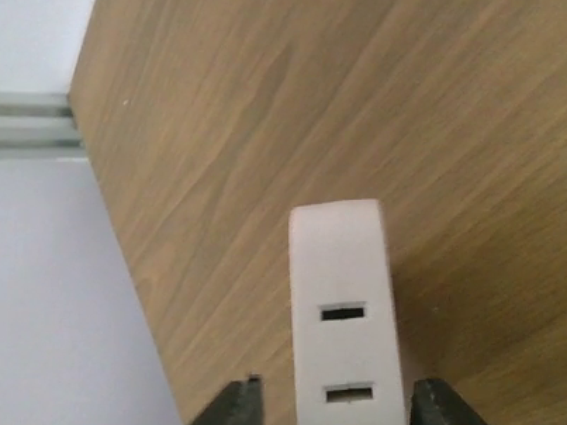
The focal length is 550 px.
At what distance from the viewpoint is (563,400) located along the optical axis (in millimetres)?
104

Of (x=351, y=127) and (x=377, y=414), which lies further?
(x=351, y=127)

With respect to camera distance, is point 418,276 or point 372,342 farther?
point 418,276

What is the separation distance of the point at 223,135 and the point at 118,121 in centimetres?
9.2

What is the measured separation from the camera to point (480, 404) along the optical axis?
0.120m

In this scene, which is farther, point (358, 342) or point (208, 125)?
point (208, 125)

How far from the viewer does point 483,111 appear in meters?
0.113

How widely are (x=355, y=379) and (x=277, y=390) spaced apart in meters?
0.104

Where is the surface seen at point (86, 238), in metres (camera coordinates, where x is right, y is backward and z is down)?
(-0.116, -0.336, 0.015)

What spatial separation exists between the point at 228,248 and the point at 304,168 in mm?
52

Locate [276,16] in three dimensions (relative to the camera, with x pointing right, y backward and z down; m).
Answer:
(-0.002, -0.165, -0.058)

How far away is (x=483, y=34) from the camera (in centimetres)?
11.1

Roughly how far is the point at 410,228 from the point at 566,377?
0.047 metres

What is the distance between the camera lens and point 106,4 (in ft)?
0.867

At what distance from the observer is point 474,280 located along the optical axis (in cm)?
11.8

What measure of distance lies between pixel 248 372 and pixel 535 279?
11.8 centimetres

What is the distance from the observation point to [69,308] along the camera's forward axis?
30.8cm

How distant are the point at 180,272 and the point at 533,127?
16.1cm

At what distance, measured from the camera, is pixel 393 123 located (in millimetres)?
133

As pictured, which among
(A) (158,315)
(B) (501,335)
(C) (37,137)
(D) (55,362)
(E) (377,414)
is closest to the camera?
(E) (377,414)

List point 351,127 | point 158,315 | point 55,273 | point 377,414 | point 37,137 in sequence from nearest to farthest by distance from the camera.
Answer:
point 377,414 < point 351,127 < point 158,315 < point 55,273 < point 37,137

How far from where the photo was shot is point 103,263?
1.088ft

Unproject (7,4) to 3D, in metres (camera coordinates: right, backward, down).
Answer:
(-0.141, -0.295, -0.107)
